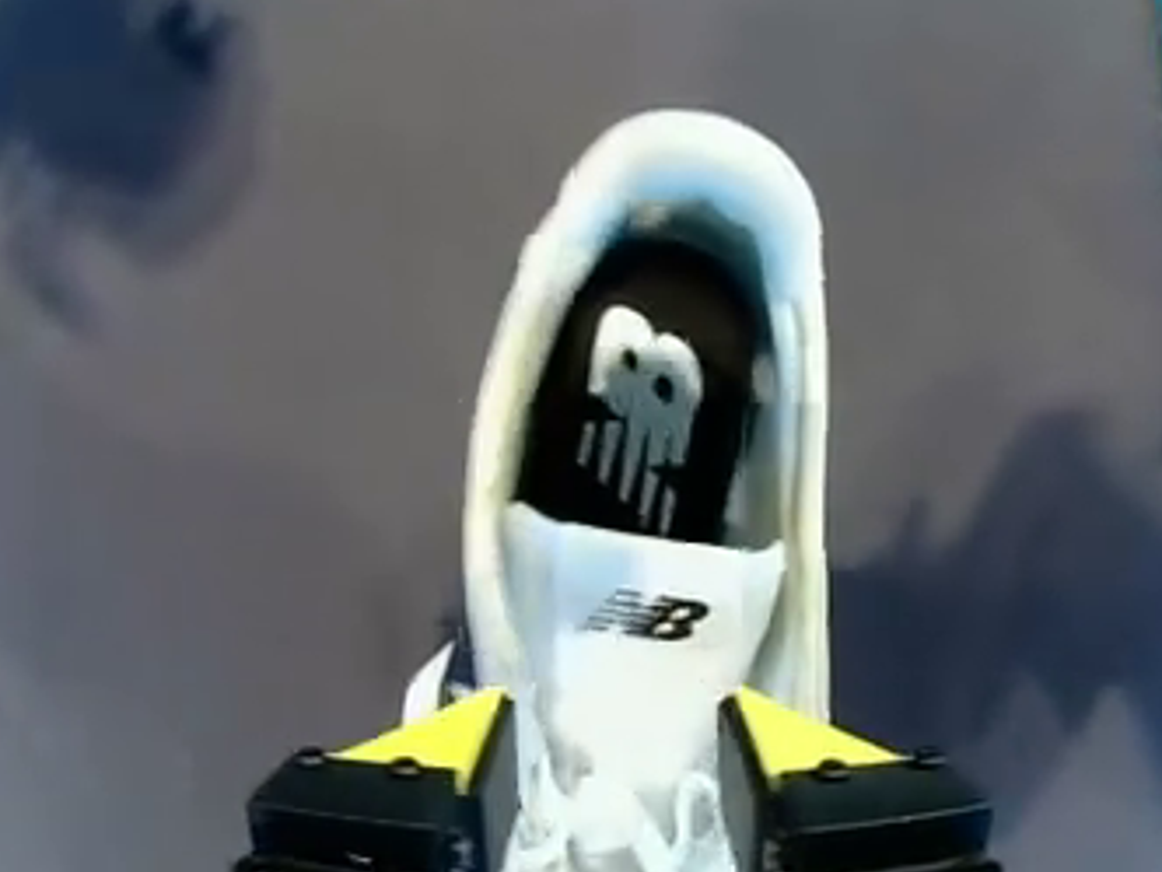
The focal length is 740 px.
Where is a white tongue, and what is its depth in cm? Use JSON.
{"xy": [638, 628], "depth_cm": 13.5}
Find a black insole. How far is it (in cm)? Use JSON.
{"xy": [638, 418], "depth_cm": 19.8}
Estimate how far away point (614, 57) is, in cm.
24.4
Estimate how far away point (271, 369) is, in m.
0.23
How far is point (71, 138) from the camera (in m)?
0.23
